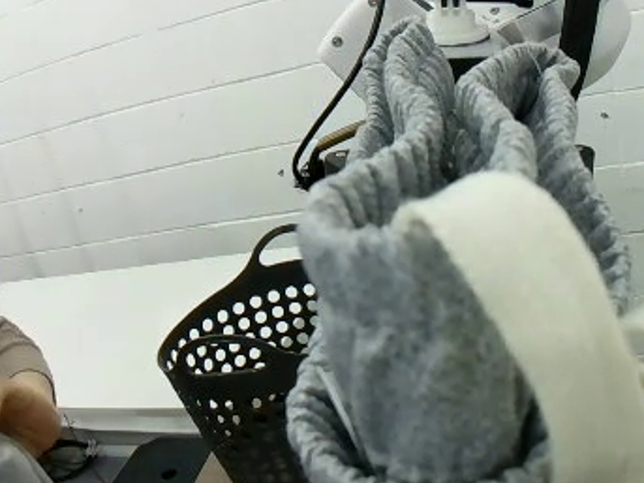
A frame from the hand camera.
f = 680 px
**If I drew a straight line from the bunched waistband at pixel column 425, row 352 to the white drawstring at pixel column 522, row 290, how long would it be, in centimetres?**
1.3 cm

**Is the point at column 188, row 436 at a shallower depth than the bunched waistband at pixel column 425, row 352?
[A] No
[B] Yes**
A

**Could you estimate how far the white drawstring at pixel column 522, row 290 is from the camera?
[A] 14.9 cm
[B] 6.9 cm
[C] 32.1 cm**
B

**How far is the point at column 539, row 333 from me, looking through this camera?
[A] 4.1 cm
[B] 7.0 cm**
B

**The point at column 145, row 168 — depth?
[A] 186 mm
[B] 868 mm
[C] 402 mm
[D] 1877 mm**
D

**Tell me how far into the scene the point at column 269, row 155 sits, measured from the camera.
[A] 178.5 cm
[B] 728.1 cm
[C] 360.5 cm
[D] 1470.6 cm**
A

